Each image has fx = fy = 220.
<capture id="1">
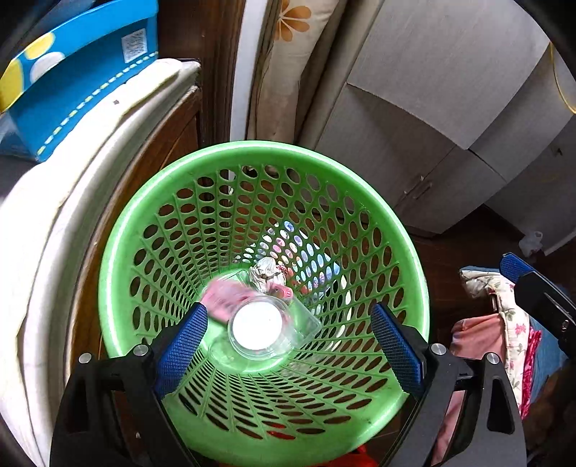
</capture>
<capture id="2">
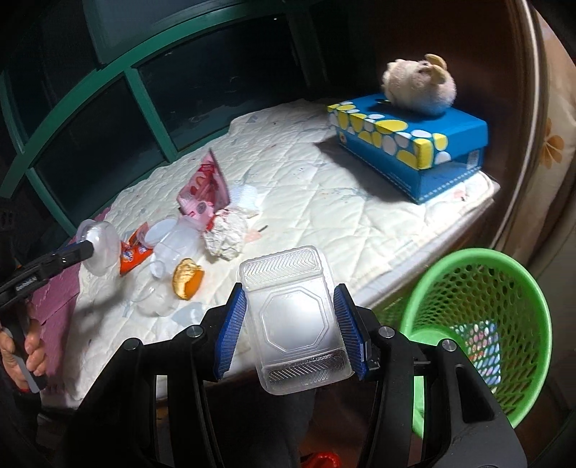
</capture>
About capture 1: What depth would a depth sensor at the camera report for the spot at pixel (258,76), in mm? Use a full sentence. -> The spot at pixel (258,76) appears at a camera distance of 461 millimeters.
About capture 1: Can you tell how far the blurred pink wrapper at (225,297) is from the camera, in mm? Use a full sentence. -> From the lens, the blurred pink wrapper at (225,297) is about 338 millimeters away.
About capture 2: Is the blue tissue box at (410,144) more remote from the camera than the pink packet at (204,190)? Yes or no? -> No
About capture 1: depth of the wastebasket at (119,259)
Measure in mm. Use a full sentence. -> Looking through the camera, the wastebasket at (119,259) is about 114 millimeters away.
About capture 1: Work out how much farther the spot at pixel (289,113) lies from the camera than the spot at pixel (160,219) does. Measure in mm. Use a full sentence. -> The spot at pixel (289,113) sits deeper in the scene than the spot at pixel (160,219), by 428 millimeters.
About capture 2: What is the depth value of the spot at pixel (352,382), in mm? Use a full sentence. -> The estimated depth of the spot at pixel (352,382) from the camera is 572 millimeters.
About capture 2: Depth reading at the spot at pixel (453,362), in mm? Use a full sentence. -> The spot at pixel (453,362) is at a depth of 50 millimeters.
